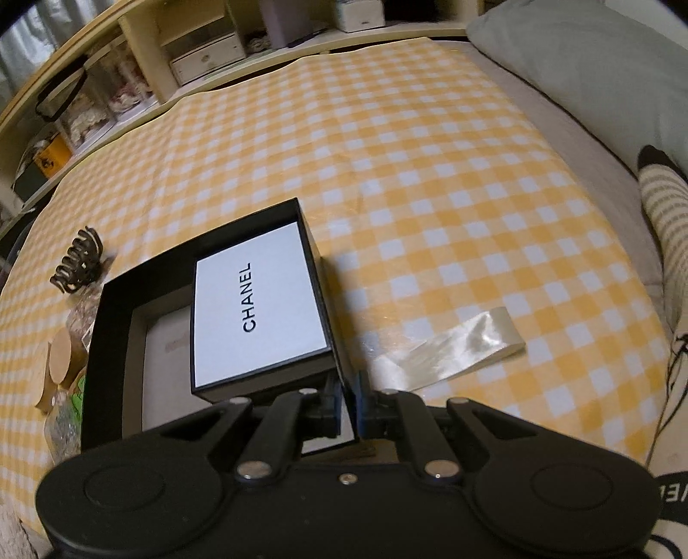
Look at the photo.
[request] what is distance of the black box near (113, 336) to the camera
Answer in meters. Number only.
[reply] 0.197
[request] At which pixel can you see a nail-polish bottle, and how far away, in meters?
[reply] not in the image
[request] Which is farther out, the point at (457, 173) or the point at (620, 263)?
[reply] point at (457, 173)
